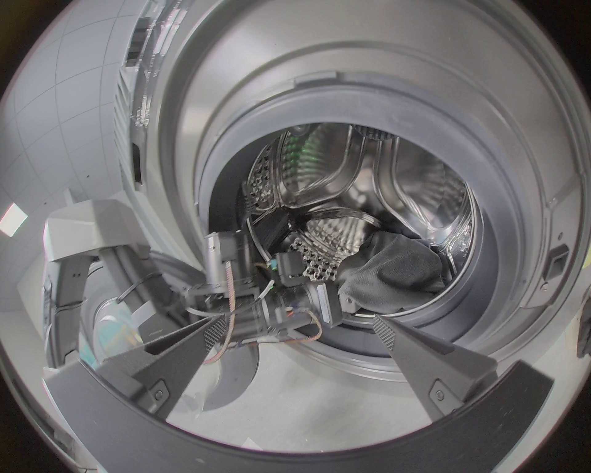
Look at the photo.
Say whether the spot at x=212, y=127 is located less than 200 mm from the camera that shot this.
yes

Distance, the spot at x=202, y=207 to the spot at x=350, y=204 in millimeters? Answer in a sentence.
It comes to 332 mm.

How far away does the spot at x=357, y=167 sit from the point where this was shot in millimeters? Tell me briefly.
Approximately 316 mm.

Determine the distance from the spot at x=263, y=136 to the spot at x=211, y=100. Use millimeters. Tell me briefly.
Roughly 58 mm in a straight line.

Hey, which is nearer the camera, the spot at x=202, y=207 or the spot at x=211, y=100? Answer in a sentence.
The spot at x=211, y=100 is nearer the lens.

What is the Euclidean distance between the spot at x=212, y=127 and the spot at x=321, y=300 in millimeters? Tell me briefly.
About 197 mm.

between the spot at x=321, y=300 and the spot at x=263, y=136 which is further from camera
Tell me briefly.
The spot at x=321, y=300, by depth.

